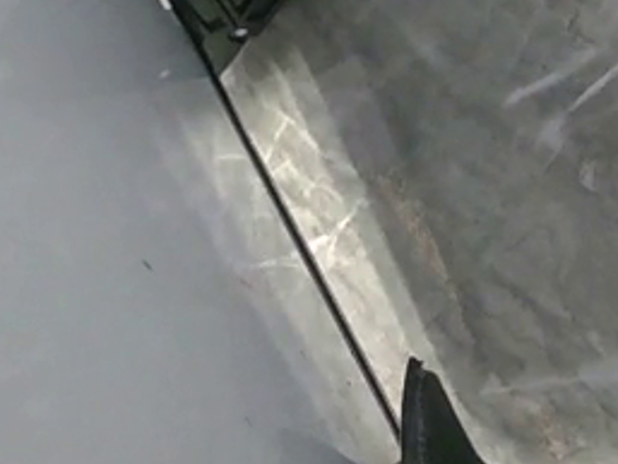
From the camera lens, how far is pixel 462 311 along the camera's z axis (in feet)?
0.653

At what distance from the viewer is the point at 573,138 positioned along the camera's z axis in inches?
6.39

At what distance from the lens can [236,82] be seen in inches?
10.29

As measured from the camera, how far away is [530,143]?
172mm

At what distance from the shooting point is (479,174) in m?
0.185

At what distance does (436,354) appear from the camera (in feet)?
0.689
